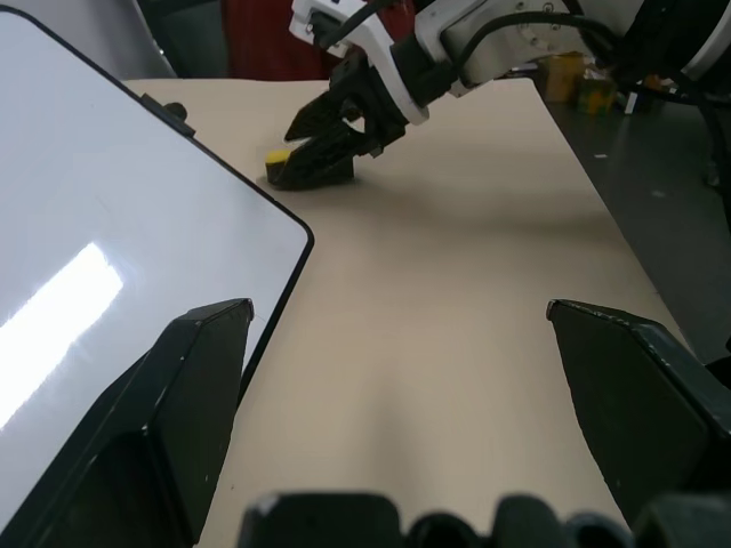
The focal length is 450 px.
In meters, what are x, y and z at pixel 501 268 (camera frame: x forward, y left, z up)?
(0.258, -0.079, 0.004)

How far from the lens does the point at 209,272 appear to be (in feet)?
0.68

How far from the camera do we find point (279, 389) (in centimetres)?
19.6

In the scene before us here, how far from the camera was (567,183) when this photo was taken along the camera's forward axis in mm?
332

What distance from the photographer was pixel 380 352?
212mm

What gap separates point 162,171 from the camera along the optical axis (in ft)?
0.73

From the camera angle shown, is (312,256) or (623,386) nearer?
(623,386)

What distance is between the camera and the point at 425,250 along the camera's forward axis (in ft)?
0.89

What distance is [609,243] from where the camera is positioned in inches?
10.91

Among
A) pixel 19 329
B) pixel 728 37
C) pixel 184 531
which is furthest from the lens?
pixel 728 37

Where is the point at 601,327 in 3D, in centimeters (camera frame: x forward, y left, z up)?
(8.2, -4.3, -0.9)

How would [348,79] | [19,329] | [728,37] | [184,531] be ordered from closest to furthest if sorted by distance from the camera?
[184,531], [19,329], [728,37], [348,79]

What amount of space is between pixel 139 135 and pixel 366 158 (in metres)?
0.18

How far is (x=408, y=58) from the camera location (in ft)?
0.93

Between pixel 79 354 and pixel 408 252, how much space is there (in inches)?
6.84

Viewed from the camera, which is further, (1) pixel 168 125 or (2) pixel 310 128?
(2) pixel 310 128

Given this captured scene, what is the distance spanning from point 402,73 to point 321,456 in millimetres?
234

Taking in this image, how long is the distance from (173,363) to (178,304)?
0.13m

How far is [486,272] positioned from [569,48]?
14.4 cm

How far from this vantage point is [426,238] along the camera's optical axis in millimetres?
280

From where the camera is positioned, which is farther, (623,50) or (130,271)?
(623,50)

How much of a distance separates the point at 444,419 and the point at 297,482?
6.3 cm

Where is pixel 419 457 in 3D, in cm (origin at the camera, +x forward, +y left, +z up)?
(17.3, -2.1, -7.0)
